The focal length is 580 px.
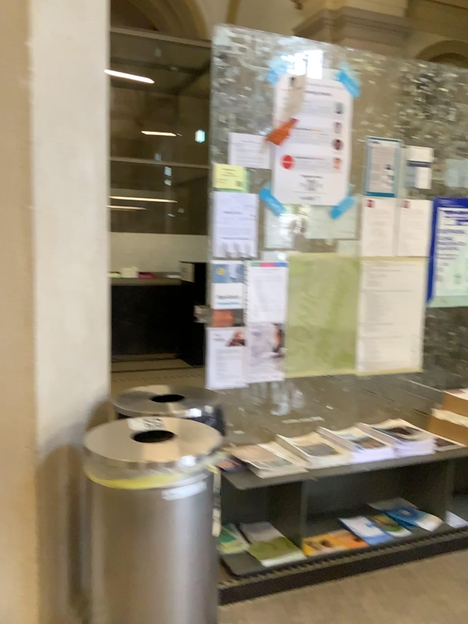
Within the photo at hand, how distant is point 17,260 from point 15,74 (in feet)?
1.52

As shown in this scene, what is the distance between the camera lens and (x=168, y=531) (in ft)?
4.64

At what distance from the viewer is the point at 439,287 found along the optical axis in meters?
3.24

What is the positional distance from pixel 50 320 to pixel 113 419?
0.37 metres

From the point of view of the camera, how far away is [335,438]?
9.50 ft

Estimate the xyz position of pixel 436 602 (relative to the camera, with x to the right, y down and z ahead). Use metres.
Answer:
(0.83, 1.18, 2.36)

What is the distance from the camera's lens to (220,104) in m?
2.64

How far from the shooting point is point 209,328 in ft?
9.03

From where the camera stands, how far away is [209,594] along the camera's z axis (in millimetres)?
1674

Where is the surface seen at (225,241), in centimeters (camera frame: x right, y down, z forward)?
(-4, -33, 271)

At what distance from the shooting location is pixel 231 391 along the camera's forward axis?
9.26 feet

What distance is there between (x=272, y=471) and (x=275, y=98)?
5.60ft

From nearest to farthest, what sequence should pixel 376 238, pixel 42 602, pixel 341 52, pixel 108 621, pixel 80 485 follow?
1. pixel 108 621
2. pixel 42 602
3. pixel 80 485
4. pixel 341 52
5. pixel 376 238

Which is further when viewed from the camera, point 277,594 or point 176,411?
point 277,594

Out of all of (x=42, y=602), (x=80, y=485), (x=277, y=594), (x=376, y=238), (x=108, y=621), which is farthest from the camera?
(x=376, y=238)

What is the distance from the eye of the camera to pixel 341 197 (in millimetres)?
2925

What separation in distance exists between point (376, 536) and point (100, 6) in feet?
8.22

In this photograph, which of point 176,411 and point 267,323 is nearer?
point 176,411

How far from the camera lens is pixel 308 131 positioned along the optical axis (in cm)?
278

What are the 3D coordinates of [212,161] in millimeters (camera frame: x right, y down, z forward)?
(-99, -687, 2669)

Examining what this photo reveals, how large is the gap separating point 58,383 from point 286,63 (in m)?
1.88

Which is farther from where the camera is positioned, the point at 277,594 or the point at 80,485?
the point at 277,594

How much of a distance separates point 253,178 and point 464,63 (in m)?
1.36
